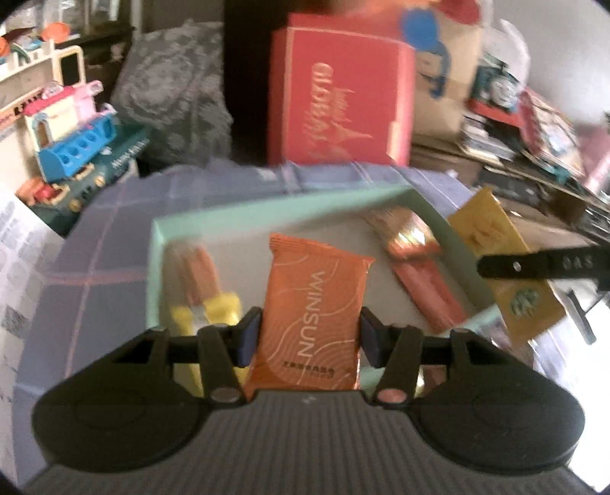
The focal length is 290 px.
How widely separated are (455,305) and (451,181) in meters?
0.406

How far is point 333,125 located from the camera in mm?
611

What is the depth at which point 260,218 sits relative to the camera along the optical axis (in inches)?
14.51

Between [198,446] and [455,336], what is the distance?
3.37 inches

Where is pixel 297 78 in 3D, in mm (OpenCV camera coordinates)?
(-23, -371, 558)

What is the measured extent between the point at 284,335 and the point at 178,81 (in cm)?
98.3

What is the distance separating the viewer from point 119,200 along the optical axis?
16.87 inches

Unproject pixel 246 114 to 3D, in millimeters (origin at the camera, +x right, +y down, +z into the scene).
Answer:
(-189, -402, 797)

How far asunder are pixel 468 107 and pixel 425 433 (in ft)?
2.920

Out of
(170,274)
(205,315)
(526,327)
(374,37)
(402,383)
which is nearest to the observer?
(402,383)

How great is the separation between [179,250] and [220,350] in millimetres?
275

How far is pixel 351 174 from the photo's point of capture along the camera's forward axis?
0.541 meters

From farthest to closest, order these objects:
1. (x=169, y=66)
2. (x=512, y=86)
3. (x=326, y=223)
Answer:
(x=169, y=66) → (x=512, y=86) → (x=326, y=223)

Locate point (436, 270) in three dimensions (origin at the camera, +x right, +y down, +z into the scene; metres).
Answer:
(0.173, 0.035, 0.351)

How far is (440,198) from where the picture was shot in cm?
51.9

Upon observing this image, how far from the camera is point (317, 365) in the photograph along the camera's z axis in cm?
11.6

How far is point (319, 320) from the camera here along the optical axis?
125mm

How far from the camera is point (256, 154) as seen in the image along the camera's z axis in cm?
88.3

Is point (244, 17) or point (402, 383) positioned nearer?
point (402, 383)

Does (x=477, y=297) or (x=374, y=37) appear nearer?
(x=477, y=297)

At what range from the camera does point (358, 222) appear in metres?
0.427

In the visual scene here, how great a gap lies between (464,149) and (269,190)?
2.011 feet

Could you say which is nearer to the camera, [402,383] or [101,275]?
[402,383]
